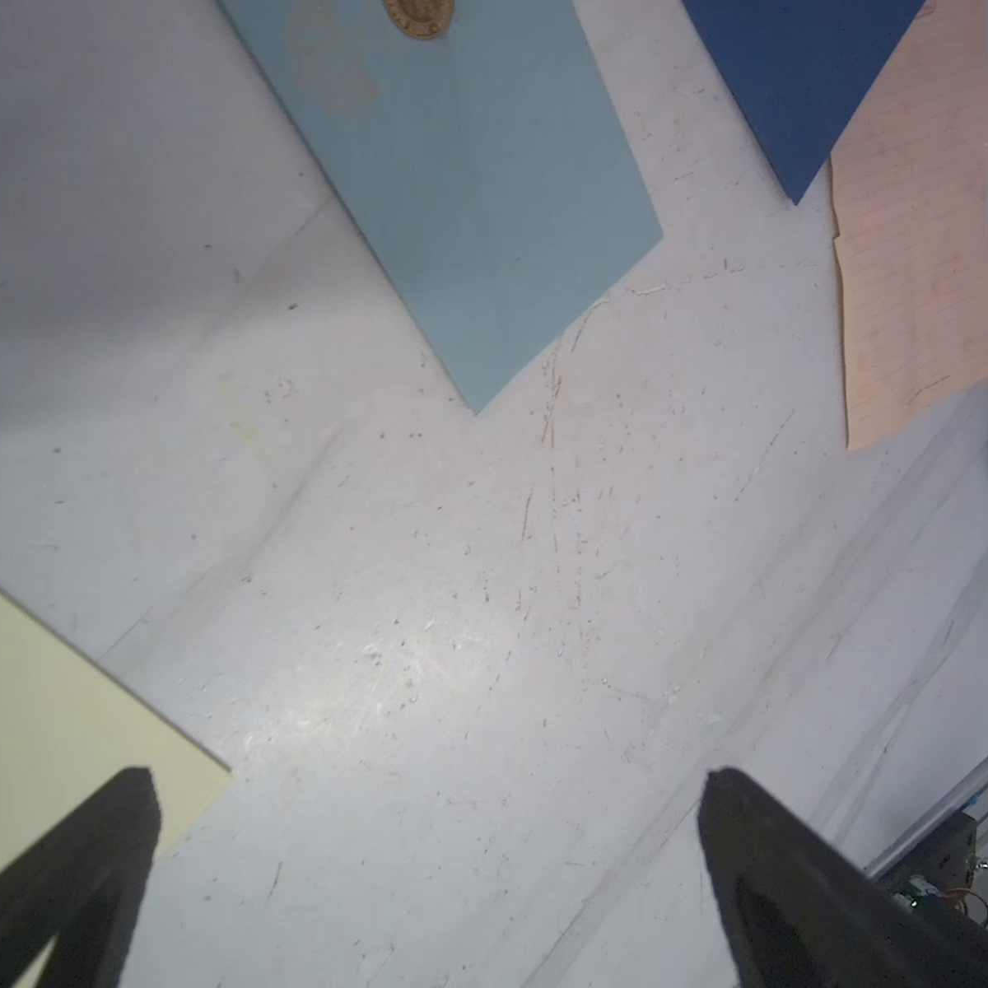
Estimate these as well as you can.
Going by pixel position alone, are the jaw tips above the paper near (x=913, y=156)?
no
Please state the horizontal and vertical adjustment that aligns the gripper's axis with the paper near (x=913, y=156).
right by 24.9 cm / up by 10.2 cm
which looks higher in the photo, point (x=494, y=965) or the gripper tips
the gripper tips
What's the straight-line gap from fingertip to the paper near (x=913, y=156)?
38.1 cm
